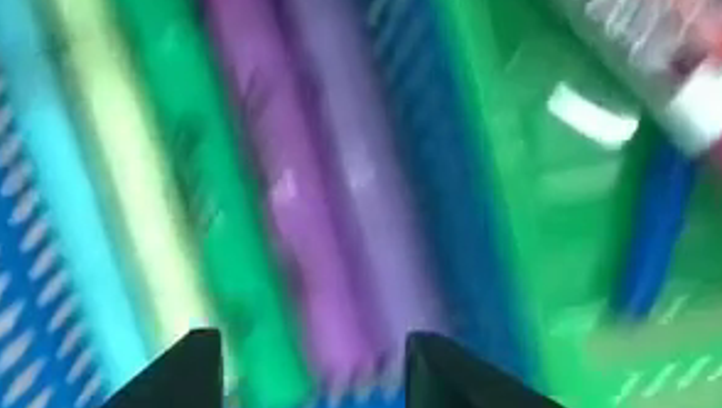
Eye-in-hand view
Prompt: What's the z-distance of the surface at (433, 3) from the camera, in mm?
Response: Close to 139mm.

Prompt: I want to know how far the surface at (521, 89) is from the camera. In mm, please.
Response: I'd estimate 193mm.

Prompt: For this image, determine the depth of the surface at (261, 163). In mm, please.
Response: Looks like 183mm.

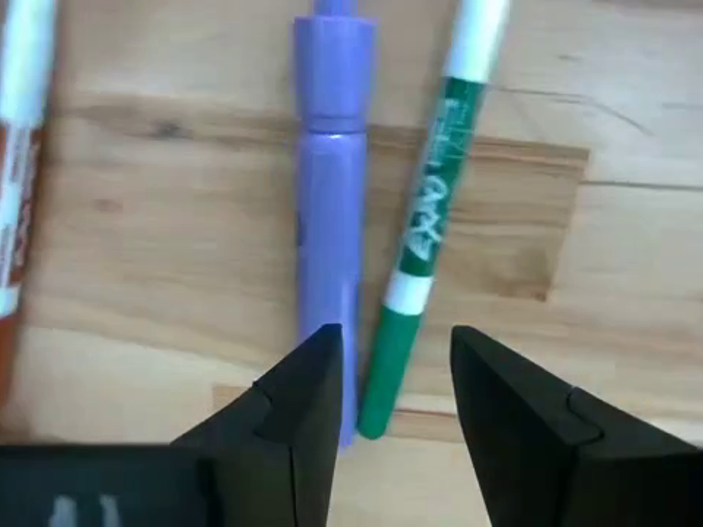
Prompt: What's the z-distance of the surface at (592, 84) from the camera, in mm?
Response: Close to 111mm.

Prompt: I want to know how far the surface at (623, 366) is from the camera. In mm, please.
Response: I'd estimate 144mm.

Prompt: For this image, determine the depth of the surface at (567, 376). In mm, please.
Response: Looks like 147mm.

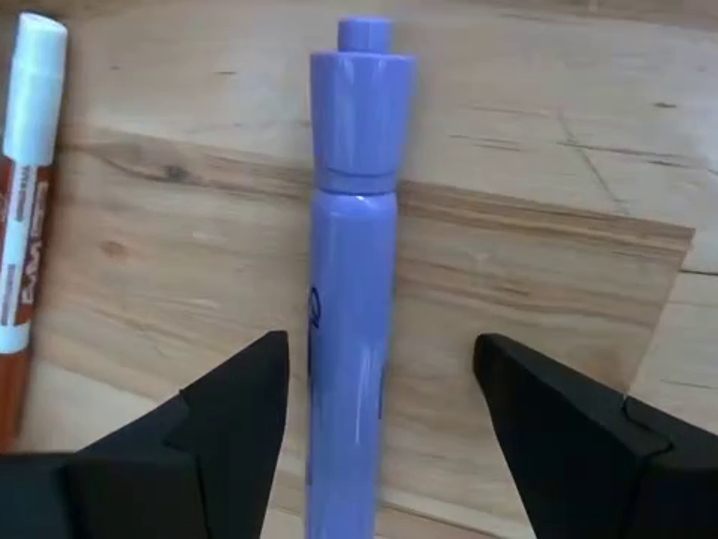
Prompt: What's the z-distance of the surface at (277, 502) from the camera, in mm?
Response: Close to 144mm.

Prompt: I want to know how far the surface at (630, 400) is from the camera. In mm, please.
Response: I'd estimate 75mm.

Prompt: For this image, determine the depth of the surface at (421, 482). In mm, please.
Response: Looks like 127mm.

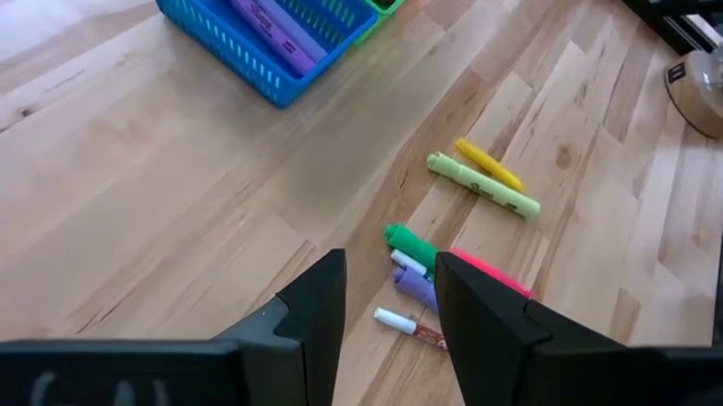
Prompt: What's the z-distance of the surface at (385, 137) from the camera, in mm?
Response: Close to 337mm.

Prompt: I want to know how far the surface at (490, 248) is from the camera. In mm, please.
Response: I'd estimate 338mm.

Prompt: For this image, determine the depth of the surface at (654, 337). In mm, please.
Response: Looks like 375mm.

